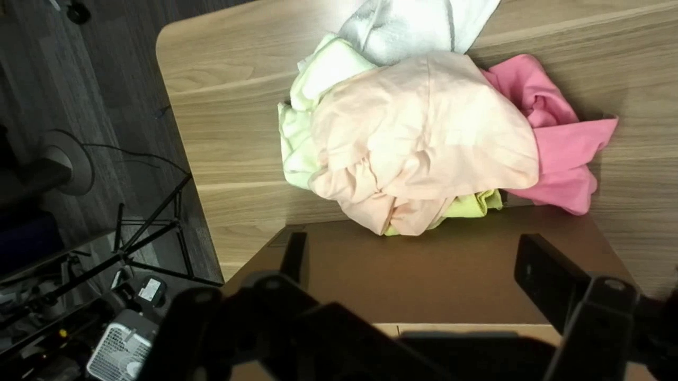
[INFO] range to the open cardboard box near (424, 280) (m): 0.43
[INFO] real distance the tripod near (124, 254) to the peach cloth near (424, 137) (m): 1.33
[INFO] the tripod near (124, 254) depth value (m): 1.42
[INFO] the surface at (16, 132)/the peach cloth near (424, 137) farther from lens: surface at (16, 132)
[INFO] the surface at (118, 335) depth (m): 1.95
